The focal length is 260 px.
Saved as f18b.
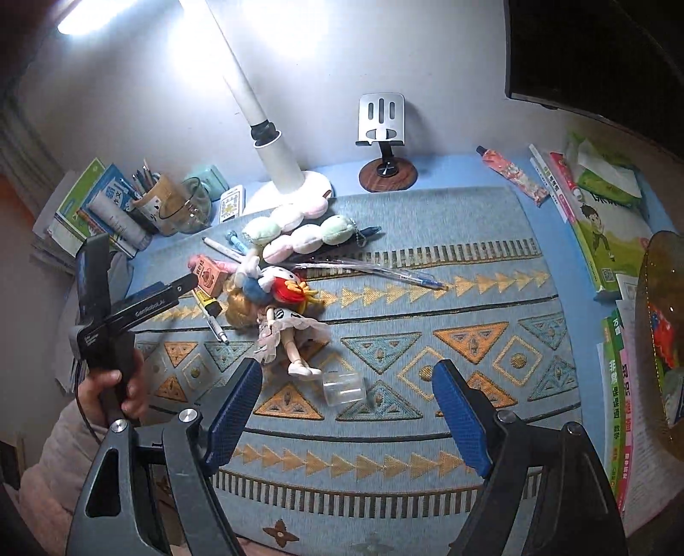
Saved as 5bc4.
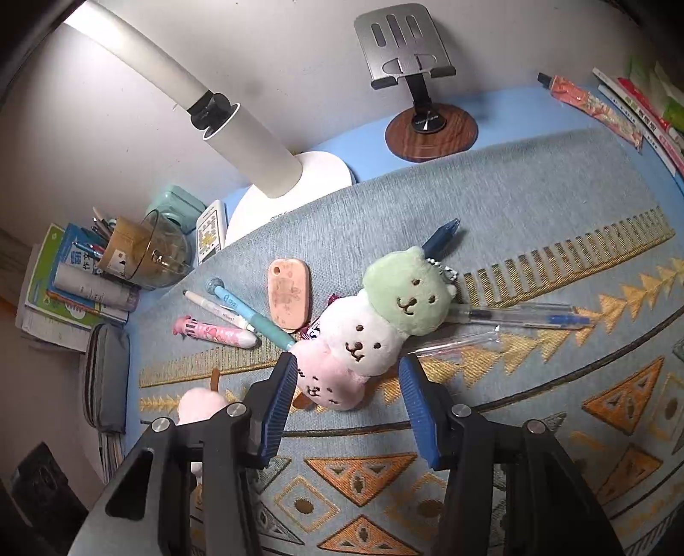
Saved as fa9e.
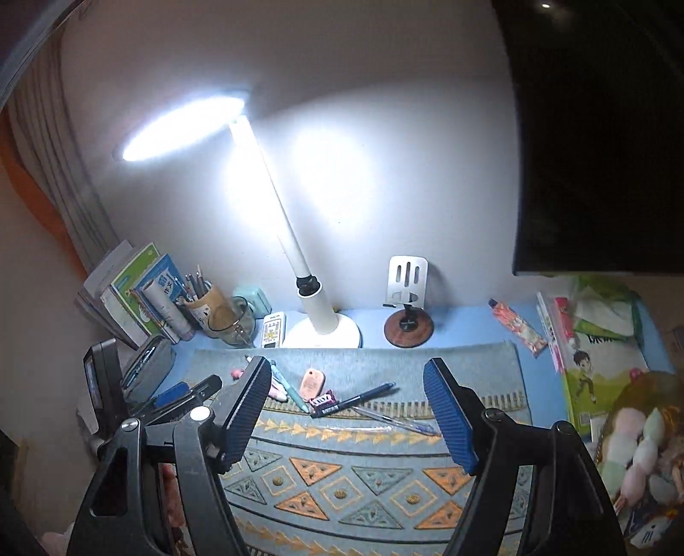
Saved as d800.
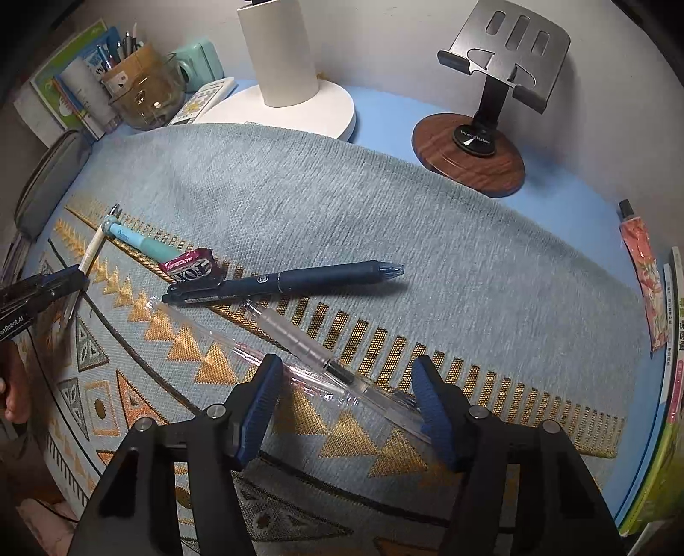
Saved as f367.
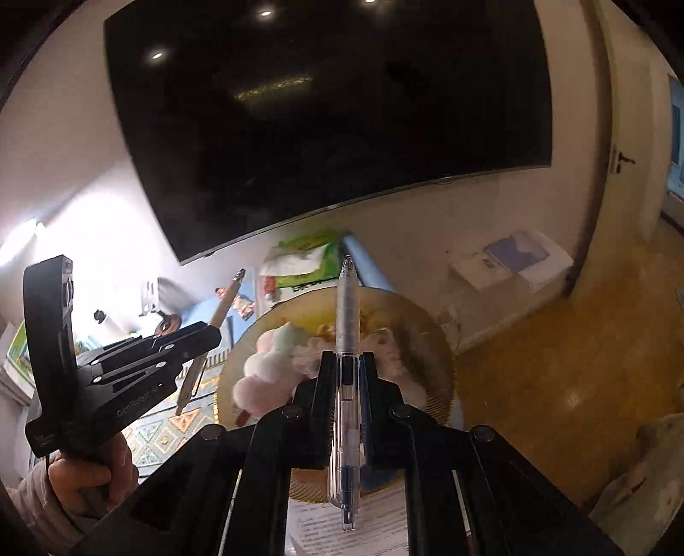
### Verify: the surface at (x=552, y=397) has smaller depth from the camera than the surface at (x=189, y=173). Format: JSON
{"estimate": false}

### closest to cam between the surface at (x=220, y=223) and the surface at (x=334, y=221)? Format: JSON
{"estimate": "surface at (x=220, y=223)"}

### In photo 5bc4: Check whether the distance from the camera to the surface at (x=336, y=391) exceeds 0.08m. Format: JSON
{"estimate": true}

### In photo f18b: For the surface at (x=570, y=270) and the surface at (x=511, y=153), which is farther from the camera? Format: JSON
{"estimate": "surface at (x=511, y=153)"}

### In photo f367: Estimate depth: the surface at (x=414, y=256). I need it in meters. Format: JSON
{"estimate_m": 0.705}

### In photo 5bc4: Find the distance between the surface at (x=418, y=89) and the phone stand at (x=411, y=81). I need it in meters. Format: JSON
{"estimate_m": 0.012}

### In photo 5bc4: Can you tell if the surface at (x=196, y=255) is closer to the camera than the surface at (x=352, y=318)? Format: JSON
{"estimate": false}

